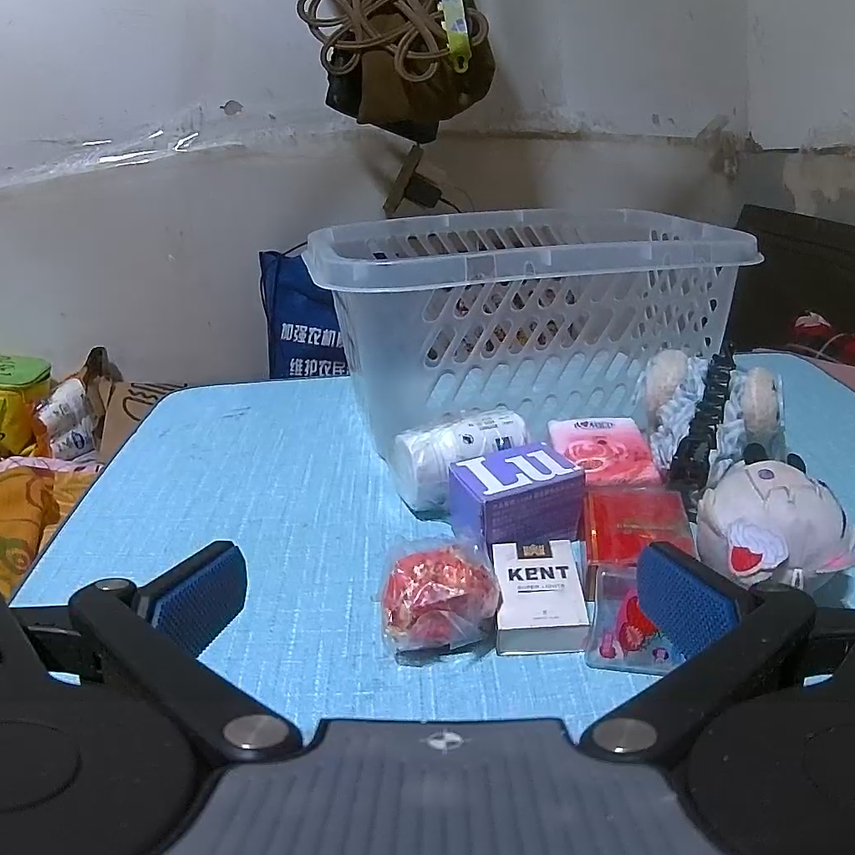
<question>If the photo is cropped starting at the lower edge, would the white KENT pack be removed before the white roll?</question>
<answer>Yes</answer>
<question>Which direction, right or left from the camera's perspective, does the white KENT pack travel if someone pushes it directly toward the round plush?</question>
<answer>Right</answer>
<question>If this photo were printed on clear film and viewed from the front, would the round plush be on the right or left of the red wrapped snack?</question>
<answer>Right</answer>
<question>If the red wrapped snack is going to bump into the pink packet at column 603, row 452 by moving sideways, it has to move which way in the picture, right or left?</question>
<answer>Right</answer>
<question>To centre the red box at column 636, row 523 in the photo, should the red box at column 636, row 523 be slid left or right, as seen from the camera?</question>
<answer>Left</answer>
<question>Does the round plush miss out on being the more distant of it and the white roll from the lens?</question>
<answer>Yes</answer>
